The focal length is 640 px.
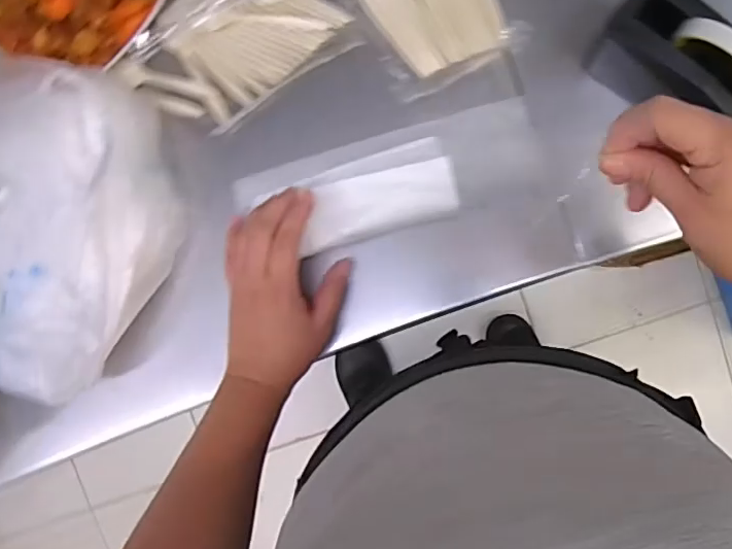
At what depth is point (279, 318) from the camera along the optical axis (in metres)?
0.462

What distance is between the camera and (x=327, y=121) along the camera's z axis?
513 mm

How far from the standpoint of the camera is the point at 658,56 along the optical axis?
399 millimetres

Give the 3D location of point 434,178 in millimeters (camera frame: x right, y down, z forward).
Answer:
(51, -74, 480)

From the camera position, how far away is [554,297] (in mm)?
1251

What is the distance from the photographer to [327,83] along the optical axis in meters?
0.514

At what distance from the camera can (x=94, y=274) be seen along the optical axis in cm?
44.8

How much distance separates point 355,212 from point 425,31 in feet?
0.561

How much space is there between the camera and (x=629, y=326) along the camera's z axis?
1273 millimetres

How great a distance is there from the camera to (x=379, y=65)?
1.663 ft

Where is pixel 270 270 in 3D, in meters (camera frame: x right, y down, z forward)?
(-0.070, -0.004, 0.462)

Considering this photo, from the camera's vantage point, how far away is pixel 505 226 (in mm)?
949

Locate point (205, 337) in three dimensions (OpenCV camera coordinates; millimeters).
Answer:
(-156, 56, 593)

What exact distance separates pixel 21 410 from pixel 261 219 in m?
0.339
